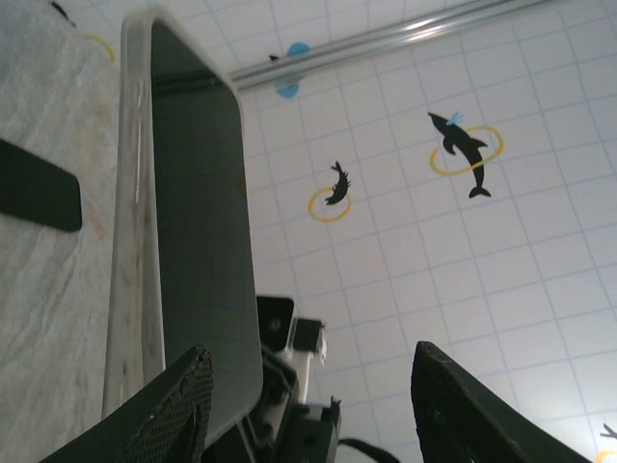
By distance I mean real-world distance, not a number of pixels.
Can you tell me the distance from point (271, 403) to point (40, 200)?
0.348 m

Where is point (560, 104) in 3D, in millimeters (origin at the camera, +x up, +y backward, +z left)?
(233, -678, -460)

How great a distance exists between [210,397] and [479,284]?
2.109 ft

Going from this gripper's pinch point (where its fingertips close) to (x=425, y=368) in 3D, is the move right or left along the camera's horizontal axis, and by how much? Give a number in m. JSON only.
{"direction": "right", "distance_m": 0.025}

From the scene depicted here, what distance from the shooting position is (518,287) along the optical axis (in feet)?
2.096

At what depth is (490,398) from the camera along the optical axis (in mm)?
65

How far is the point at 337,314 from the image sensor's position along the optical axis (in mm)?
672

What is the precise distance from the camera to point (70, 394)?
1.248ft

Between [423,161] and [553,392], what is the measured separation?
0.441 meters

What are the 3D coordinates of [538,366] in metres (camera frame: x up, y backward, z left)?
(-0.218, -0.615, -0.380)

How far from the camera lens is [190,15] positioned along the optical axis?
1.959ft

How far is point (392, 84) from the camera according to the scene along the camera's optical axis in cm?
73.0

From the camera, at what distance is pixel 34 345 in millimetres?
353

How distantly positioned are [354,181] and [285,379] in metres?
0.543

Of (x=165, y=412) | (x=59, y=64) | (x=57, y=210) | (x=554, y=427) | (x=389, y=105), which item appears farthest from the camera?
(x=389, y=105)

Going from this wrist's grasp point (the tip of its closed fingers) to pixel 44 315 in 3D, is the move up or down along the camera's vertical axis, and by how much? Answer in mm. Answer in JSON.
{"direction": "down", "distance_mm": 49}

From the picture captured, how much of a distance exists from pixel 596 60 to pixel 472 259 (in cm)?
43.4

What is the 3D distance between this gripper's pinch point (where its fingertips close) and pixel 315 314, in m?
0.594

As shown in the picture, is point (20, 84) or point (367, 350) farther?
point (367, 350)

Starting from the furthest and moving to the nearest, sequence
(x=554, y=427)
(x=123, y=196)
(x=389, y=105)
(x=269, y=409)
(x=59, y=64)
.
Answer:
(x=389, y=105), (x=554, y=427), (x=59, y=64), (x=269, y=409), (x=123, y=196)

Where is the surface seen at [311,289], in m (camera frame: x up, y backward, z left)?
(-0.102, -0.685, -0.008)

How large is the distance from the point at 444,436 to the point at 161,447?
0.056 meters

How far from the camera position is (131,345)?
0.108 meters

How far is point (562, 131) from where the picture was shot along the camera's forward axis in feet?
2.199

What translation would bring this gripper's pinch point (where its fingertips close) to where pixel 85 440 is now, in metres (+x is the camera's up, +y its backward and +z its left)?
(0.002, 0.040, 0.034)

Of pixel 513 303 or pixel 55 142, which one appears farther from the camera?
pixel 513 303

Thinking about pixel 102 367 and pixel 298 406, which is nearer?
pixel 298 406
